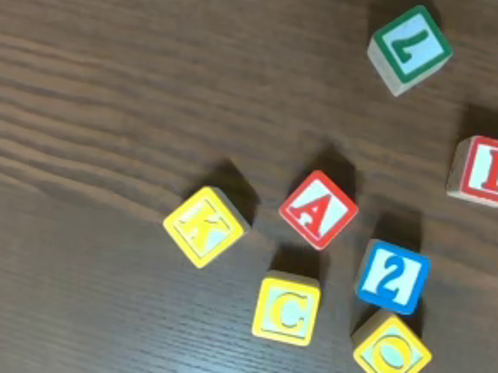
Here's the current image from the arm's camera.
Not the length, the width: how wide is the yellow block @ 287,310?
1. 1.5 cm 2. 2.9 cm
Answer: 2. 2.9 cm
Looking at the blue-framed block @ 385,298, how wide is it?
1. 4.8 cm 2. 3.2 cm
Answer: 2. 3.2 cm
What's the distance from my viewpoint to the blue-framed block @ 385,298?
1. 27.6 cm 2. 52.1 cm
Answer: 1. 27.6 cm
